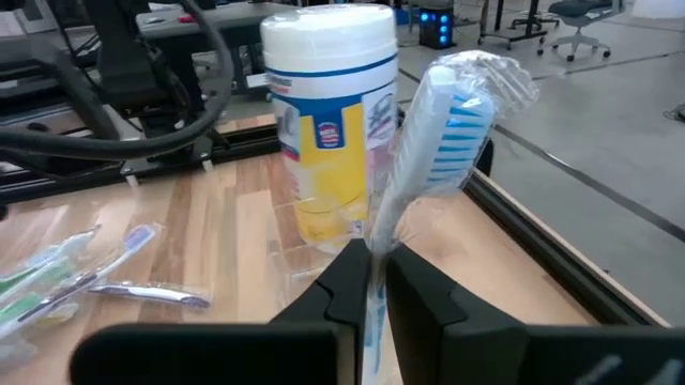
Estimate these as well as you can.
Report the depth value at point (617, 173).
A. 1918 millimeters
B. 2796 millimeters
A
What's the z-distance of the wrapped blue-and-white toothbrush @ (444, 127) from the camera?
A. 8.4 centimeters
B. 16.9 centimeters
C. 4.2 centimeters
A
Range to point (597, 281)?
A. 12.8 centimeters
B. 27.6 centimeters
B
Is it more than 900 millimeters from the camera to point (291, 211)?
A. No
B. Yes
A
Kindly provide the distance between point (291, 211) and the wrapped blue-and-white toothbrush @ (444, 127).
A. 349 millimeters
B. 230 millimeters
A
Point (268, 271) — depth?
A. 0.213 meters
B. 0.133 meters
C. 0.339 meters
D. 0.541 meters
C
